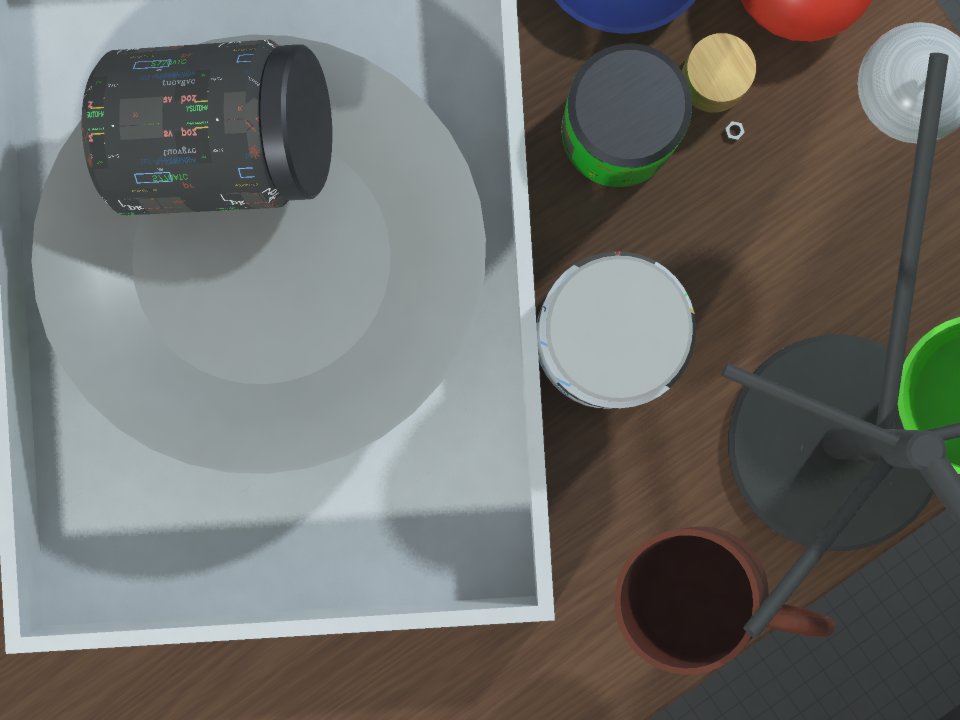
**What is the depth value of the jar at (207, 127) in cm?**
127cm.

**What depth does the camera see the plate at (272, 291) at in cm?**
136cm.

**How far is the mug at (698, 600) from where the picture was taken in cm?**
128cm.

